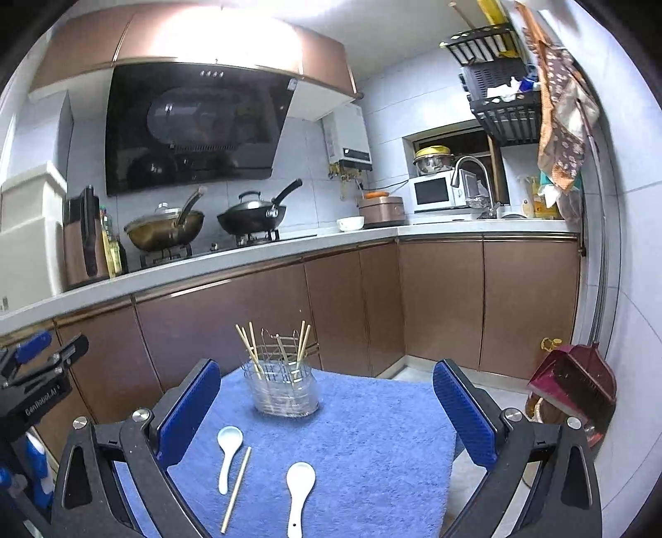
camera to the surface at (276, 322) distance pls
Round it.
Approximately 82 cm.
Would you say the surface at (455, 338) lies more than 50 cm from where the camera is? (yes/no)
Yes.
Work out whether the surface at (277, 489) or the surface at (181, 103) is the more distant one.
The surface at (181, 103).
What's the depth of the surface at (231, 406) in this frame? Round it.
Approximately 53 cm.
what depth is the surface at (430, 480) at
Round it.
Approximately 27 cm.
